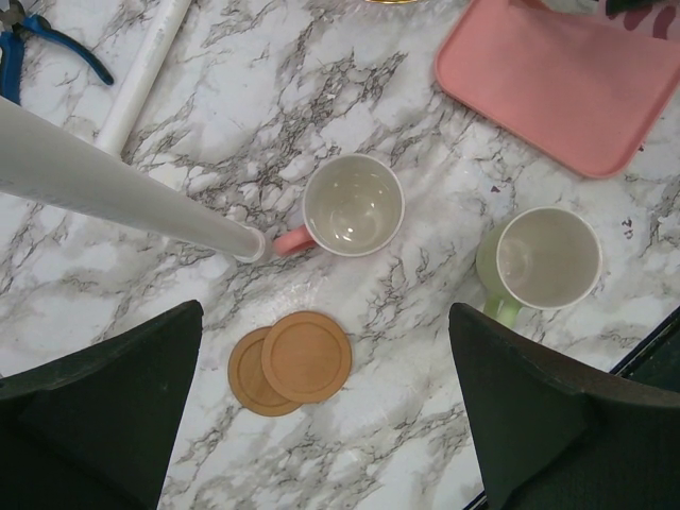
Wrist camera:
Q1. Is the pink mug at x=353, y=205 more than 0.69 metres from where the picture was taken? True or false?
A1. False.

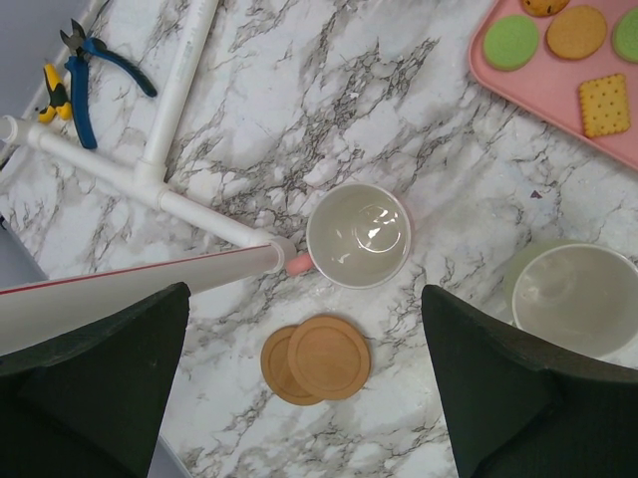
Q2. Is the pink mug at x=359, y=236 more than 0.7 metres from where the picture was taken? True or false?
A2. False.

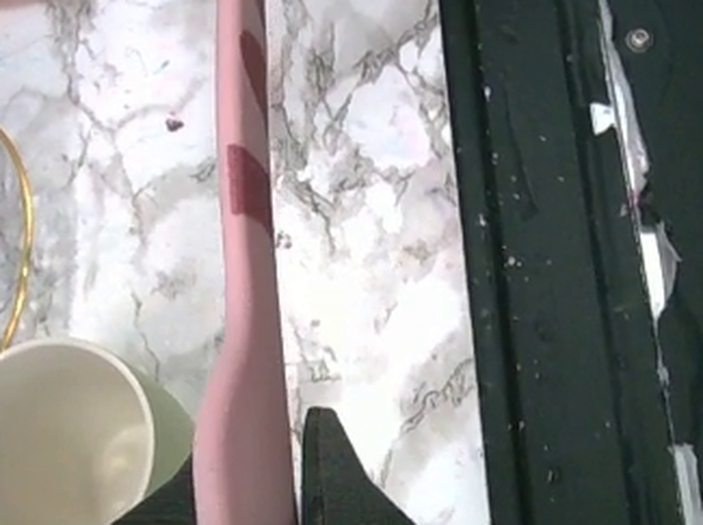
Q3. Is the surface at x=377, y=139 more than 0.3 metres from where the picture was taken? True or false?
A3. True.

